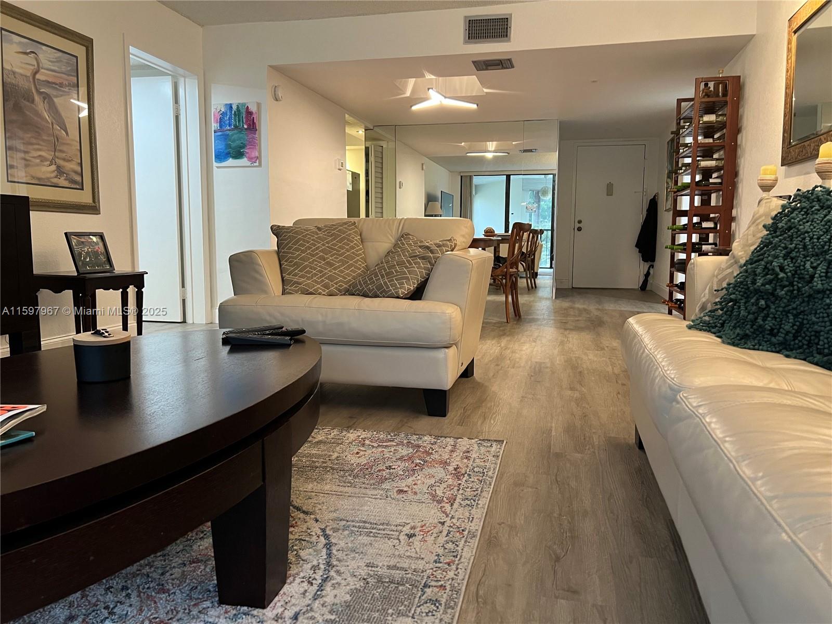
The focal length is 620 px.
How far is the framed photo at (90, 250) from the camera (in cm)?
379.6
